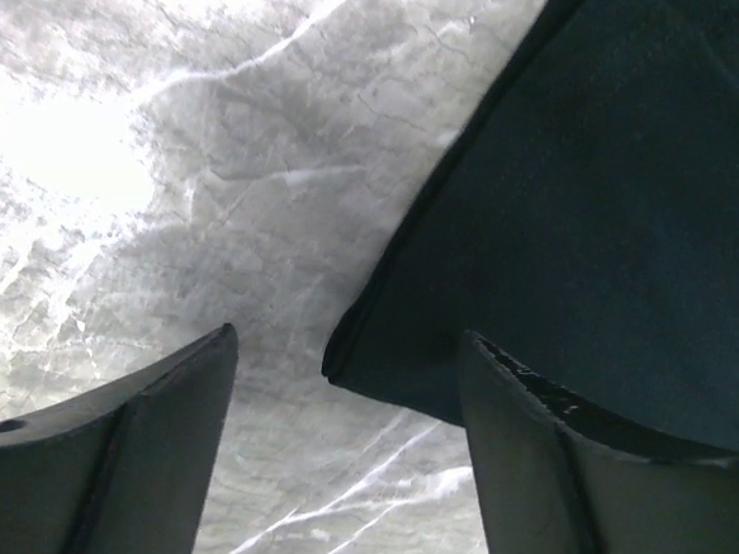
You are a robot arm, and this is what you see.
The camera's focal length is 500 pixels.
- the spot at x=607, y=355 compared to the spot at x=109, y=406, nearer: the spot at x=109, y=406
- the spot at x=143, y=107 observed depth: 0.122 m
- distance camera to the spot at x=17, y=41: 0.112 m
